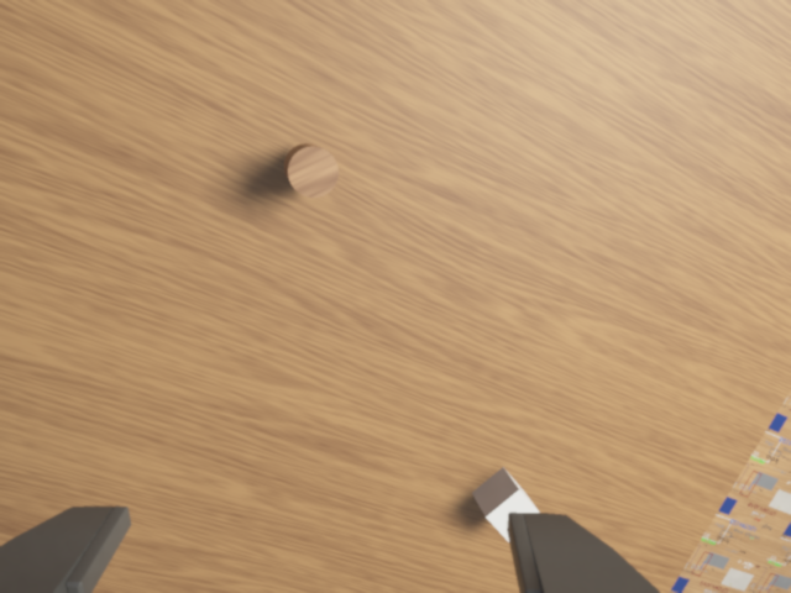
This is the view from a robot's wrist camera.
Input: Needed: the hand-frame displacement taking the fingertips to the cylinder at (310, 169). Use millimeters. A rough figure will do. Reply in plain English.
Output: 27 mm left, 25 mm up and 182 mm forward in the gripper frame.
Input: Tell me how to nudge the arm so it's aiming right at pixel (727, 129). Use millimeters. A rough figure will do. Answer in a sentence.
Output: Move 189 mm right and 32 mm up to align with pixel (727, 129).
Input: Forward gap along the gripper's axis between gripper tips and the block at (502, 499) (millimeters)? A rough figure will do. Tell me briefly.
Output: Around 200 mm to go.
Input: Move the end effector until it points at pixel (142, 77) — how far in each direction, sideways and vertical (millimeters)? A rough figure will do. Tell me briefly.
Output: 102 mm left and 61 mm up, then it's aligned.
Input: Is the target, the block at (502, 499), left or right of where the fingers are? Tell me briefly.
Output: Looks like right.
